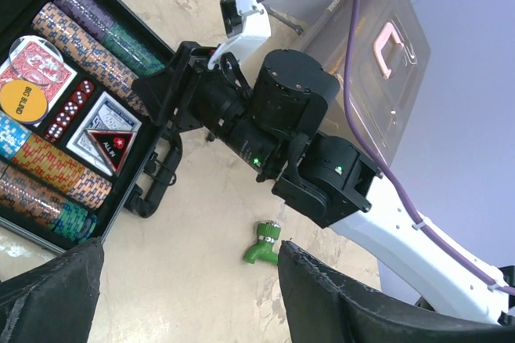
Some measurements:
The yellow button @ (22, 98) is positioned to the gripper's left.
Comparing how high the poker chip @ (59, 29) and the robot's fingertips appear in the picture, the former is higher.
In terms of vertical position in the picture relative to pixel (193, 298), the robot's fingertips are further up.
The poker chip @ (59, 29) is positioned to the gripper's left.
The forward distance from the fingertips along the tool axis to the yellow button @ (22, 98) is 24 centimetres.
